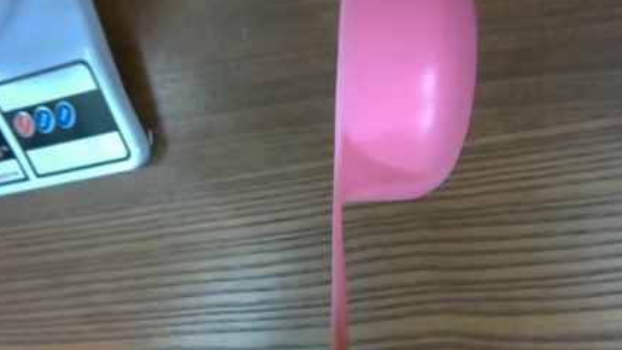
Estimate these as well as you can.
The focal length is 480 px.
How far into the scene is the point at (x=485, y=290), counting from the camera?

0.257 m

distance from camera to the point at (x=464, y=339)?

0.269 m

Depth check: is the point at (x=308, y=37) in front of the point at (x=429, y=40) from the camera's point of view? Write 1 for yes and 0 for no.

0

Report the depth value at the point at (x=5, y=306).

0.353 m

